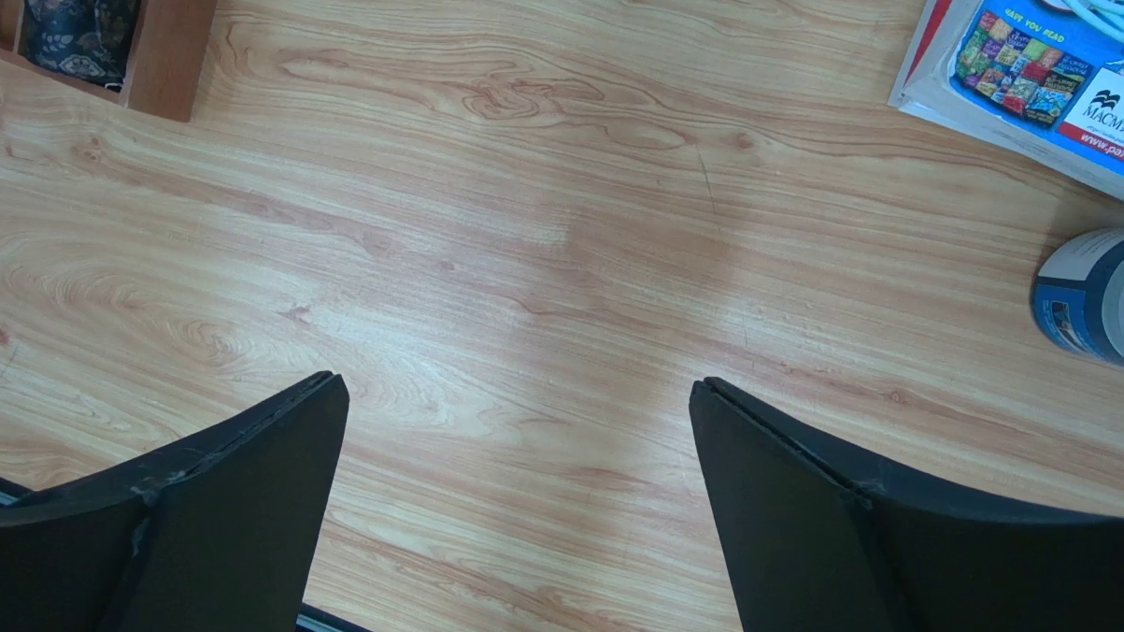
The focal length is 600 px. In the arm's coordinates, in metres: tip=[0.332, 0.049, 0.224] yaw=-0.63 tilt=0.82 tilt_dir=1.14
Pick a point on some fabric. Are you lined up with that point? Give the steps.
Fabric: at (79, 18)
Going straight down, the gripper lands at: (595, 316)
Error right in the picture ≈ -0.282 m
Error up in the picture ≈ 0.172 m
Picture right, in the arm's axes = (cos(yaw), sin(yaw)) = (cos(-0.63), sin(-0.63)) = (0.808, -0.589)
Picture up, in the arm's axes = (-sin(yaw), cos(yaw)) = (0.589, 0.808)
Move = error right * picture right + error up * picture up = -0.282 * (0.808, -0.589) + 0.172 * (0.589, 0.808) = (-0.127, 0.305) m
Target = tip + move = (0.332, 0.049) + (-0.127, 0.305) = (0.205, 0.354) m
Length of the move = sqrt((-0.127)^2 + 0.305^2) = 0.330 m
Lined up (within 0.02 m)? 0.330 >= 0.02, so no
